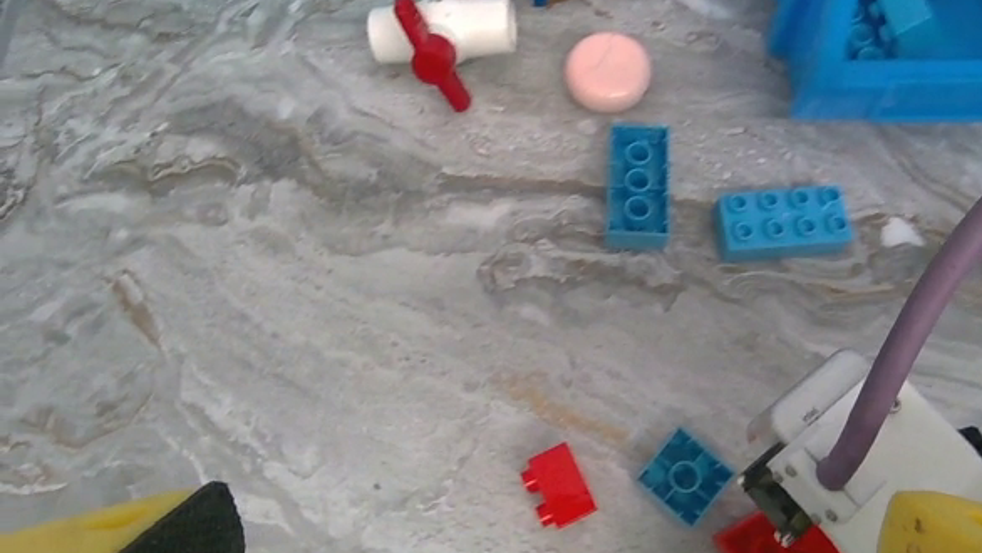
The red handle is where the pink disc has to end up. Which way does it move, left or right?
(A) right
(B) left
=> B
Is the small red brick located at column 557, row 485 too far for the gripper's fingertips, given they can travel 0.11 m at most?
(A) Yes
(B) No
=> A
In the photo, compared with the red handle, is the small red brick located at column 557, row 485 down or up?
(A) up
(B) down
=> B
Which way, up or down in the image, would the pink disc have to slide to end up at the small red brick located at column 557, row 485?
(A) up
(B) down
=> B
